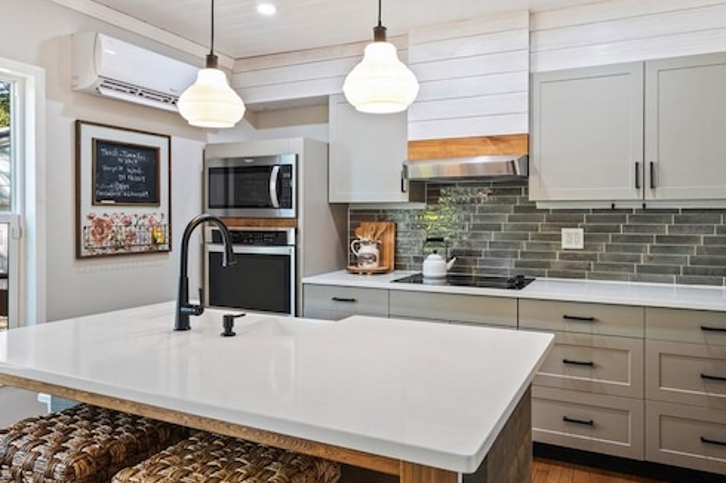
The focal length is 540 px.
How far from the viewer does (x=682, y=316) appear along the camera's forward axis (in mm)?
2490

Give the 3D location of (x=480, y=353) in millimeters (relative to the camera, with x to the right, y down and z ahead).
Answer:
(350, 330, 1588)

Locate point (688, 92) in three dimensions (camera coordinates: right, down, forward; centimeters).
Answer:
(166, -76, 262)

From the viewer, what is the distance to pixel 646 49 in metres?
2.73

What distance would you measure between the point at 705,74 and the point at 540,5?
0.93 meters

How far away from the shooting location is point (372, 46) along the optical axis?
1.64 m

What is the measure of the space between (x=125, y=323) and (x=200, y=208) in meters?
1.88

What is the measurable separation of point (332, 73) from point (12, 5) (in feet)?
5.87

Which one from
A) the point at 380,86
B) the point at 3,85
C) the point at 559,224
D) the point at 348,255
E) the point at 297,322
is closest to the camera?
the point at 380,86

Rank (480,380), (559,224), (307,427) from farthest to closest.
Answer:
(559,224), (480,380), (307,427)

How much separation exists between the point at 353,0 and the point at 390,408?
240 centimetres

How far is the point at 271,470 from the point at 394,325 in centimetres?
82

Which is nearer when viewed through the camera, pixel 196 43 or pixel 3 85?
pixel 3 85

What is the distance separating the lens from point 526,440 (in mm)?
1749

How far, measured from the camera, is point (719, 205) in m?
2.72

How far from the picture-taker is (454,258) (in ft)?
11.6

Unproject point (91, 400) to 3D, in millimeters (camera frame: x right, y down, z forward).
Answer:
(-705, 412, 1450)

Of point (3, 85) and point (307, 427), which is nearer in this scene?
point (307, 427)

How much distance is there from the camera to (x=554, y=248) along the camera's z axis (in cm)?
328

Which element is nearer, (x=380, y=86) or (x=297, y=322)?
(x=380, y=86)

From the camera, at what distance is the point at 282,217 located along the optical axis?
352 centimetres

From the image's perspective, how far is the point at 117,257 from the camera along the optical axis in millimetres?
3228

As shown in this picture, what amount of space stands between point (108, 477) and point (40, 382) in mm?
322
